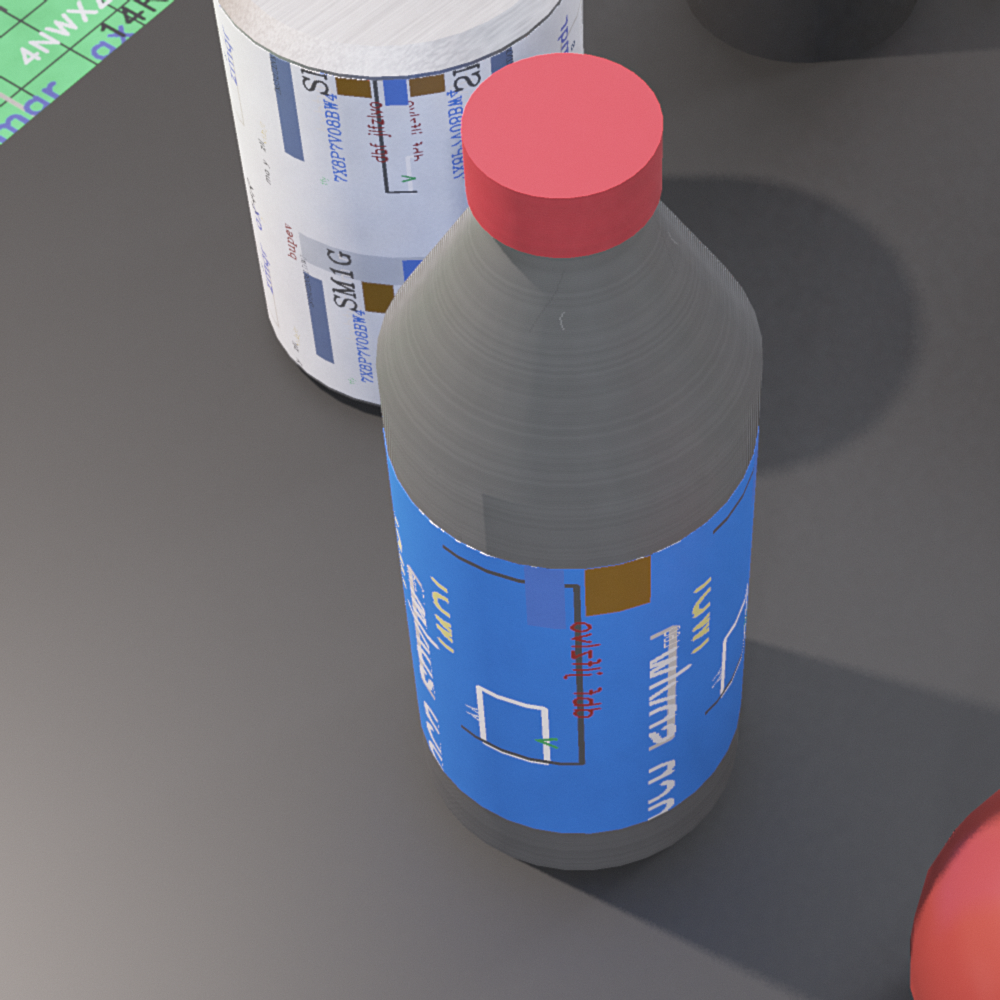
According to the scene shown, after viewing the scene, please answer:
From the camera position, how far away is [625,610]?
427 mm

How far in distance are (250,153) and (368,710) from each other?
0.12 m

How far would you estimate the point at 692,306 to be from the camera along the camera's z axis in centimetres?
40.0

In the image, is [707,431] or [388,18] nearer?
[707,431]

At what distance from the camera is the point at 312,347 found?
22.05 inches

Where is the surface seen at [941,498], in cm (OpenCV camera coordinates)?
(9.5, 0.0, 54.9)

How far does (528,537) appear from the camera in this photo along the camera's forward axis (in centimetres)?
41.0

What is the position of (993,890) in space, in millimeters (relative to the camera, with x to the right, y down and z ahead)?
(83, 66, 427)

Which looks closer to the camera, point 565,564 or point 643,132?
point 643,132

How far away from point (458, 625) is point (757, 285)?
0.571 feet

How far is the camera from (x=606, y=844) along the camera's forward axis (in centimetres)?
49.2

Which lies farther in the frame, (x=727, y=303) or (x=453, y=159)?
(x=453, y=159)

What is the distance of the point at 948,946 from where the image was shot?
432 mm

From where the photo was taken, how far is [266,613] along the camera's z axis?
53.8 cm

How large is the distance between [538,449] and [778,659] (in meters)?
0.14

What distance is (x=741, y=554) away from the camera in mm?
445

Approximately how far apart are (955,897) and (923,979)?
1.7 cm
